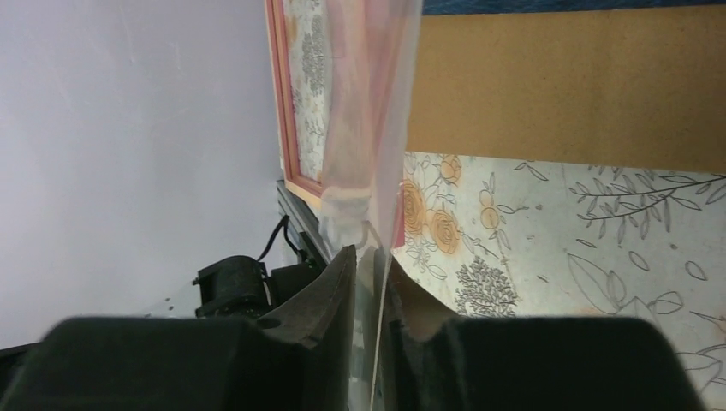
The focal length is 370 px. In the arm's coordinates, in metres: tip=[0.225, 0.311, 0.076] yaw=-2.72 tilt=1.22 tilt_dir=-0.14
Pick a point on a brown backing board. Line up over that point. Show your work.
Brown backing board: pixel (591, 87)
Going straight down, the gripper lands at: (504, 227)
Error right in the picture ~ 0.033 m
Error up in the picture ~ 0.064 m
Picture right, in the arm's axes = (cos(yaw), sin(yaw)) = (cos(-2.72), sin(-2.72)) = (-0.912, -0.409)
Picture up, in the arm's axes = (-sin(yaw), cos(yaw)) = (0.409, -0.912)
Move = error right * picture right + error up * picture up = 0.033 * (-0.912, -0.409) + 0.064 * (0.409, -0.912) = (-0.004, -0.072) m
Goal = tip + move = (0.225, 0.311) + (-0.004, -0.072) = (0.221, 0.239) m
Distance to move = sqrt((-0.004)**2 + (-0.072)**2) = 0.072 m
Already lined up (within 0.02 m)? 0.072 >= 0.02, so no
